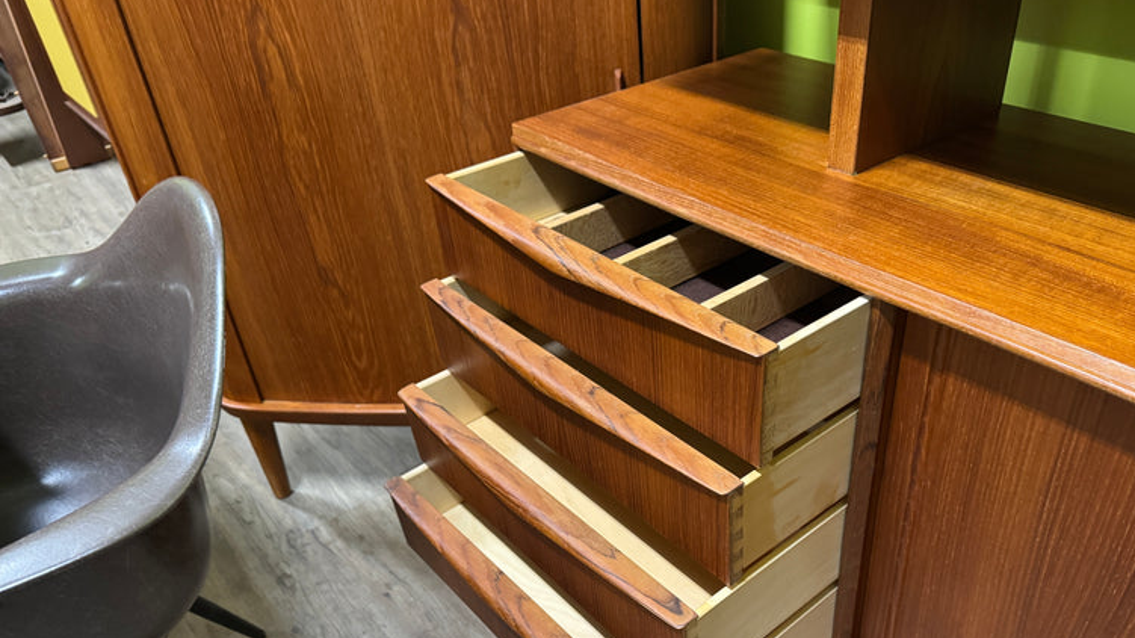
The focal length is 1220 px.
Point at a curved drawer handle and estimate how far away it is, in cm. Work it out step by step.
Position in the image: (600, 272)
Edges: (428, 182), (770, 354)
Apparent span = sqrt((770 - 428)^2 + (354 - 182)^2) = 383 px
Actual span: about 35.8 cm
Distance from the camera = focal length * actual span / apparent span = 1220 * 35.8 / 383 = 114.0 cm
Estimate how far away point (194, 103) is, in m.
1.46
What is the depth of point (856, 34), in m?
1.13
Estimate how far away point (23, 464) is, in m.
1.34
